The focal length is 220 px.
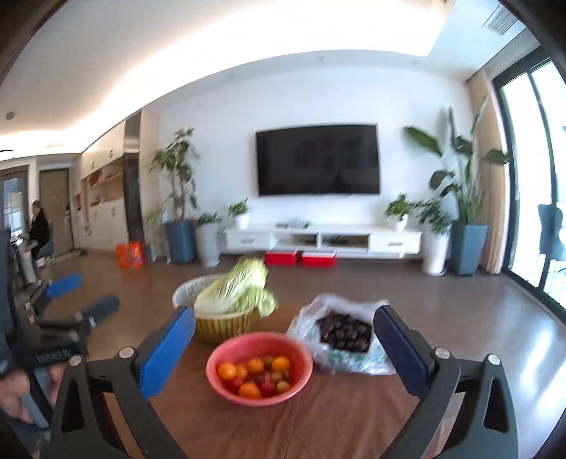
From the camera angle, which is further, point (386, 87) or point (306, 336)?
point (386, 87)

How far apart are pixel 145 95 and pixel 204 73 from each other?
962 mm

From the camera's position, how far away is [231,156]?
8.092 feet

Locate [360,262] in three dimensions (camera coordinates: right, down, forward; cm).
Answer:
(85.6, 19.8, 231.5)

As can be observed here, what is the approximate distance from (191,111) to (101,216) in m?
2.517

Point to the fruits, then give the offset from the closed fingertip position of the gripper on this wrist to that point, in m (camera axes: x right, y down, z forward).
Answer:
(257, 374), offset (-0.053, 0.222, 0.246)

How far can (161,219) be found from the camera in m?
2.526

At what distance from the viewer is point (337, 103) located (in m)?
2.031

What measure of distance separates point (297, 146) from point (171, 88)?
77.98 inches

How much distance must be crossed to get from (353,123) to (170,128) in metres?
2.587

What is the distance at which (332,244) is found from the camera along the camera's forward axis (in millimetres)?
2199

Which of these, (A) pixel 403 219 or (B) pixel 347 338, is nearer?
(B) pixel 347 338

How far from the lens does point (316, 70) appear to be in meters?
1.987

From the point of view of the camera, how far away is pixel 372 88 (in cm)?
186.7

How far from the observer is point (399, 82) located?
5.736 ft

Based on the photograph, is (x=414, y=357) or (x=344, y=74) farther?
(x=344, y=74)

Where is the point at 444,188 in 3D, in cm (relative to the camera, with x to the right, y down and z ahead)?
(177.2, -63.0, 184.2)

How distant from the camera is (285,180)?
231.5 centimetres
